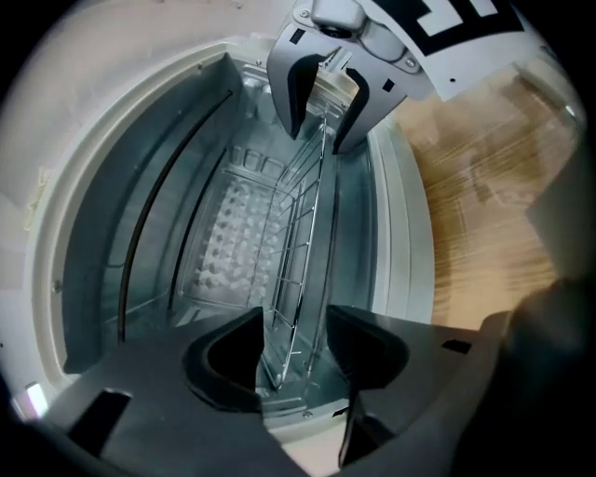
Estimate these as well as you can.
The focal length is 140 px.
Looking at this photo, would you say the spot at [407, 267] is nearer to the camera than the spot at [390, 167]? Yep.
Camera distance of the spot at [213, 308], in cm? Around 21.8 cm.
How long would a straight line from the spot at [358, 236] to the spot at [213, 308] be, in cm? Around 26.2 cm.
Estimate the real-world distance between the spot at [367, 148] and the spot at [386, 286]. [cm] Around 17.3 cm.
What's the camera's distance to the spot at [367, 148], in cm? Around 15.8 cm.
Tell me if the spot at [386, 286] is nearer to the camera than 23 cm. Yep.
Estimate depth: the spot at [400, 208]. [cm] Around 10.6 cm.
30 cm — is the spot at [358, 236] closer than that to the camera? Yep.
